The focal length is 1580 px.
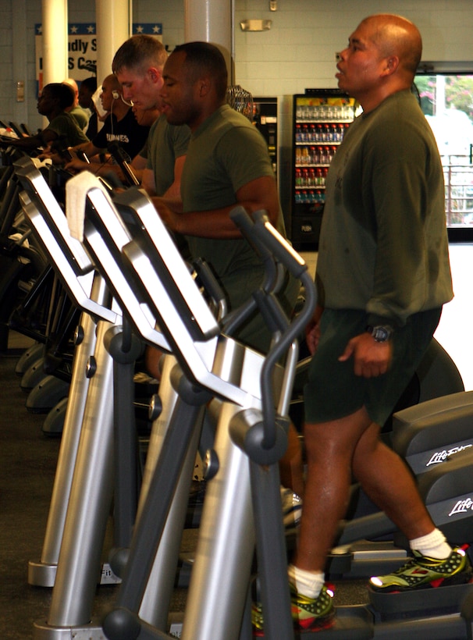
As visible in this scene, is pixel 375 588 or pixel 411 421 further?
pixel 411 421

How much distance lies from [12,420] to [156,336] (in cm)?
515

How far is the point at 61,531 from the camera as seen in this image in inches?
168

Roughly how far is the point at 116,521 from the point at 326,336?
65 centimetres

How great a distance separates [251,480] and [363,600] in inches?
89.5

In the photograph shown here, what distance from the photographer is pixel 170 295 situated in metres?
2.17

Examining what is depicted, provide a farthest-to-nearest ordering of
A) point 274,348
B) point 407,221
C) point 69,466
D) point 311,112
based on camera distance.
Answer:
point 311,112 → point 69,466 → point 407,221 → point 274,348

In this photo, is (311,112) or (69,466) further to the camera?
(311,112)

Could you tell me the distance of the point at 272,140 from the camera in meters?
21.2

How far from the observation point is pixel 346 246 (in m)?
3.62

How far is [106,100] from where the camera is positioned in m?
8.15

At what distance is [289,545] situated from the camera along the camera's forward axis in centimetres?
447

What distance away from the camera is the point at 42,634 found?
361 cm

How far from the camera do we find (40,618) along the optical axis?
4.05 metres

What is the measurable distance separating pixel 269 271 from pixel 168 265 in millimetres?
185

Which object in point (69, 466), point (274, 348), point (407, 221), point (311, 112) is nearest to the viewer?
point (274, 348)

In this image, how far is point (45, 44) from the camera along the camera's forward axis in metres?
19.1

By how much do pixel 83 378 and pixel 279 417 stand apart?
76.7 inches

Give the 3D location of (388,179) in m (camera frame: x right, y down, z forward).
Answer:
(0.33, -0.30, 3.41)

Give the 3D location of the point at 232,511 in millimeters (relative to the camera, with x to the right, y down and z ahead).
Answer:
(-5, 272, 2239)

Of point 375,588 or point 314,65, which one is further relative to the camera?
point 314,65

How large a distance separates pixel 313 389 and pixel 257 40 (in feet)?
60.0

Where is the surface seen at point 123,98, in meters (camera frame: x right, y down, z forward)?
(-0.51, -0.99, 7.08)
